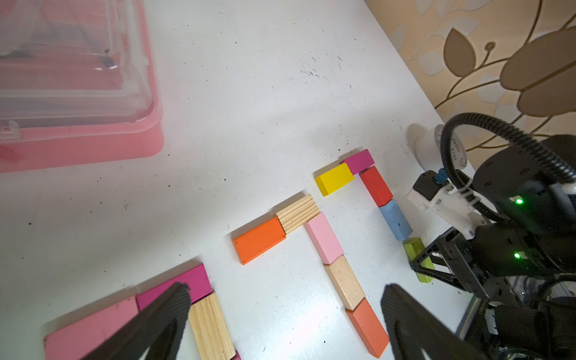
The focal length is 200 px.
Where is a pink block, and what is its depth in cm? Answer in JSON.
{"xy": [319, 229], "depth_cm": 27.3}
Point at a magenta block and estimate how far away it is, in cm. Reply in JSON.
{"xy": [358, 161], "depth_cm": 34.1}
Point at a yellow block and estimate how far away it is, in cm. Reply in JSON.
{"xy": [339, 176], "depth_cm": 31.4}
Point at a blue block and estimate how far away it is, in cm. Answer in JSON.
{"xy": [400, 228], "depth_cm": 33.4}
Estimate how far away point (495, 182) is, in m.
0.189
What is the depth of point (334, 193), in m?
0.320
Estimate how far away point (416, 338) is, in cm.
7.2
